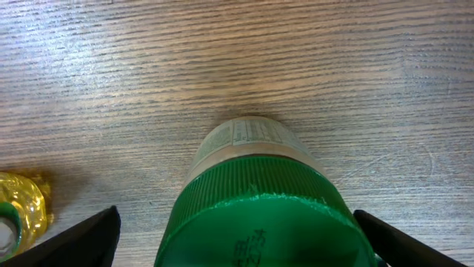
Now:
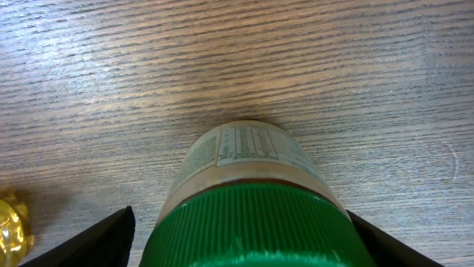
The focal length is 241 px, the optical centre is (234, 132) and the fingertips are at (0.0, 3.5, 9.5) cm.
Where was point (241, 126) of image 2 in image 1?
[250, 119]
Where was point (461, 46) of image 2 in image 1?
[434, 60]
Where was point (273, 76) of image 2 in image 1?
[273, 79]
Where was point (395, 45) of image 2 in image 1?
[379, 57]
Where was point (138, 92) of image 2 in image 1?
[157, 88]
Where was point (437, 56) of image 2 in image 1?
[414, 68]
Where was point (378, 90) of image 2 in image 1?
[363, 94]
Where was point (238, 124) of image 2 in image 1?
[247, 118]
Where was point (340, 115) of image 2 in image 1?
[331, 115]
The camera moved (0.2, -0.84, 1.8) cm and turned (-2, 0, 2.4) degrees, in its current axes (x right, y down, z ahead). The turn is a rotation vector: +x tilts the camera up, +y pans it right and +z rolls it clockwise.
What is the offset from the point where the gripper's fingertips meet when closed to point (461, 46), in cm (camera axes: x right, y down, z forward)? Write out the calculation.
In image 1: (434, 60)
Lens distortion: small
Corrected for the turn = (434, 60) rotated by (2, 0, -2.4) degrees = (433, 42)
Disparity in x = 433 - 461 = -28 px
Pixels from centre = 433 - 234 = 199 px
Depth = (focal length · move right - pixels from centre · move ahead) / disparity = (241 · 0.2 - 199 · 1.8) / (-28) = (48.2 - 358.2) / (-28) = -310 / (-28) = 11.1 cm
Right of the camera = (x - centre x) · depth / focal length = (461 - 234) · 11.1 / 241 = 10.5 cm
Down from the camera = (y - centre y) · depth / focal length = (46 - 132) · 11.1 / 241 = -4.0 cm
From the fingertips = (right, down, depth) - fingertips = (10.5, -4.0, 11.1) - (0.0, 3.5, 9.5) = (10.5, -7.5, 1.6) cm
Would closing now pinch that exact spot? no
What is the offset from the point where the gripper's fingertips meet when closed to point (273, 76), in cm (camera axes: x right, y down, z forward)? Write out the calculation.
In image 1: (273, 79)
Lens distortion: small
Corrected for the turn = (273, 79) rotated by (2, 0, -2.4) degrees = (271, 69)
Disparity in y = 69 - 76 = -7 px, too small to triangulate
Depth by eye ≈ 11.5 cm
Right of the camera = (x - centre x) · depth / focal length = (273 - 234) · 11.5 / 241 = 1.9 cm
Down from the camera = (y - centre y) · depth / focal length = (76 - 132) · 11.5 / 241 = -2.7 cm
From the fingertips = (right, down, depth) - fingertips = (1.9, -2.7, 11.5) - (0.0, 3.5, 9.5) = (1.9, -6.2, 2.0) cm
Would closing now pinch that exact spot? no
